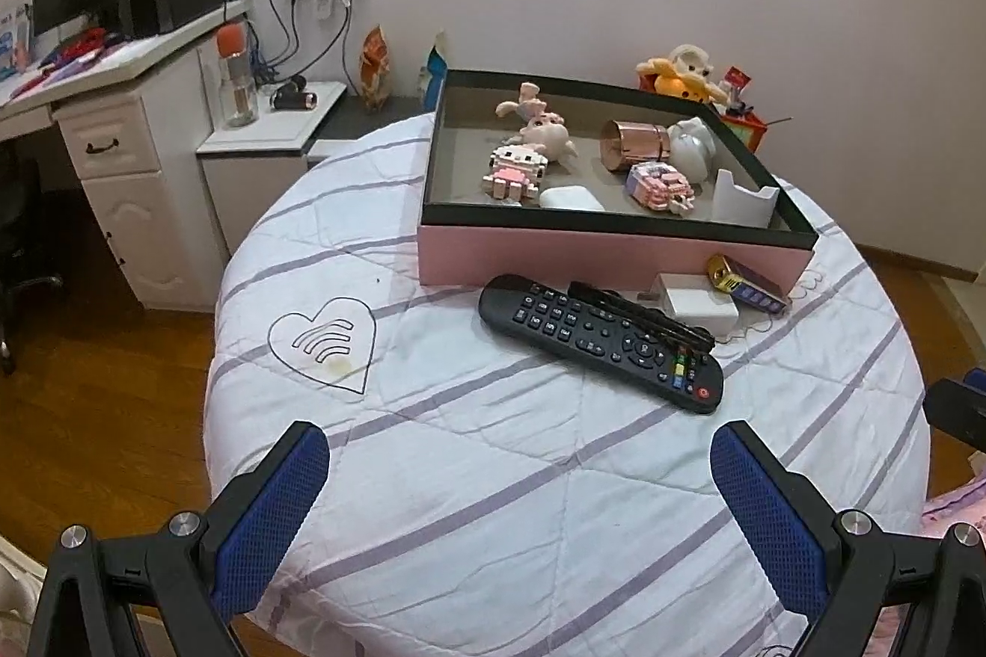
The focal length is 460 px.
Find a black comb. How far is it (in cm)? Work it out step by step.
Position in the image: (640, 313)
Opposite edges: (569, 285), (713, 346)
Span in pixels = sqrt((713 - 569)**2 + (346 - 285)**2) = 156 px
Physical span ~ 9.5 cm
Distance = focal length * physical span / span in pixels = 460 * 9.5 / 156 = 28.0 cm
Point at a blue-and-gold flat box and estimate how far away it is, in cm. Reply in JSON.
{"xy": [748, 279], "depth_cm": 28.5}
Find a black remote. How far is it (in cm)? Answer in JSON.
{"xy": [598, 341], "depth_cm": 25.7}
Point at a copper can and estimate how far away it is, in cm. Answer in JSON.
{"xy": [632, 145], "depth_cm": 38.4}
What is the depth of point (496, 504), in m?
0.19
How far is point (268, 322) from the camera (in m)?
0.24
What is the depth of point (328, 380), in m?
0.23
